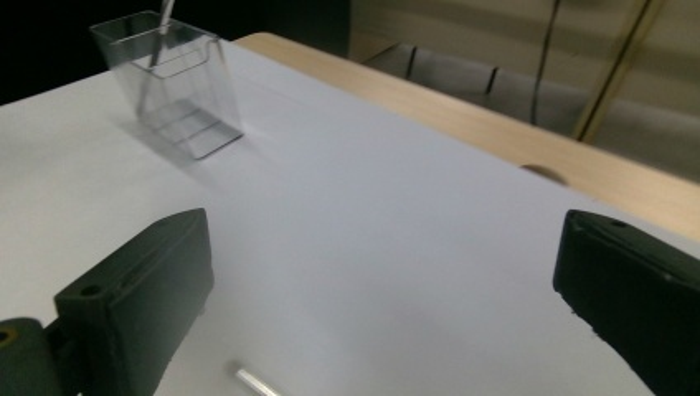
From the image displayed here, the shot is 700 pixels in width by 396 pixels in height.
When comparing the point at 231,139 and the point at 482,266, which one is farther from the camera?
the point at 231,139

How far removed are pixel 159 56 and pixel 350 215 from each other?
242 mm

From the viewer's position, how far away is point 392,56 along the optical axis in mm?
2056

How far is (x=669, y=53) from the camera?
3.407ft

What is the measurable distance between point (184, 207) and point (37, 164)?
0.180 meters

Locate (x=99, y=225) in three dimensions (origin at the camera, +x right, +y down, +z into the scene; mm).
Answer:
(-200, 21, 287)

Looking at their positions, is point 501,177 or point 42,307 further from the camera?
point 501,177

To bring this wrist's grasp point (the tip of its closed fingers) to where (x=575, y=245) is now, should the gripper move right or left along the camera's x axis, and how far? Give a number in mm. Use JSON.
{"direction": "right", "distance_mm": 44}

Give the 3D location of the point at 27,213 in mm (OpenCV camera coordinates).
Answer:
(-271, 12, 300)

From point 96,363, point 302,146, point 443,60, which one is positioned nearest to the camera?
point 96,363

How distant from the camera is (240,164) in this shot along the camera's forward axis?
1.100ft

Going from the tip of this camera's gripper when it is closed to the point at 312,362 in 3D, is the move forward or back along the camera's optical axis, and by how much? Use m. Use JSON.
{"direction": "forward", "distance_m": 0.092}

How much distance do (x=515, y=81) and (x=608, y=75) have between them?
0.674 metres

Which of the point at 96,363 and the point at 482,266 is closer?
the point at 96,363

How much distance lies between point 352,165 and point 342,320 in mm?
150

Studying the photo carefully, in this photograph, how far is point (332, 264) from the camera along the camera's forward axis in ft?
0.824

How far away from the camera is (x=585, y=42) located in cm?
113.9

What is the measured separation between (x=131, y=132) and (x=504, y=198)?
14.84 inches

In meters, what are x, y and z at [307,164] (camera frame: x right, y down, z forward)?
(-0.037, -0.032, 0.331)

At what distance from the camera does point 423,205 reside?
28.8 cm

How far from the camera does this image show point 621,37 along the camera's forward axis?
107.7 cm

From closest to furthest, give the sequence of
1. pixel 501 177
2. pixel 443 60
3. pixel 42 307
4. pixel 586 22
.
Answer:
pixel 42 307 → pixel 501 177 → pixel 586 22 → pixel 443 60

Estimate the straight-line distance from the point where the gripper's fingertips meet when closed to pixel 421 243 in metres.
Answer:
0.157

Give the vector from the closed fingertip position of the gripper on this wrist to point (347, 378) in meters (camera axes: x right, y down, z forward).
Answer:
(-0.009, 0.091, 0.085)

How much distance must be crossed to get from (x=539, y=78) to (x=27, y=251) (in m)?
1.448

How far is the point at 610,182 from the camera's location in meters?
0.327

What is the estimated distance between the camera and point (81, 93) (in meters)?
0.451
